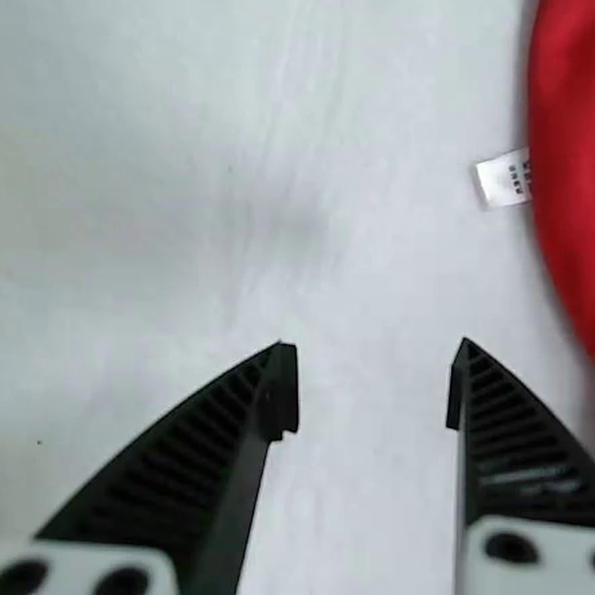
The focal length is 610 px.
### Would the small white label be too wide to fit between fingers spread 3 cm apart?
no

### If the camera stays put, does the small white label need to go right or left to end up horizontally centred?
left

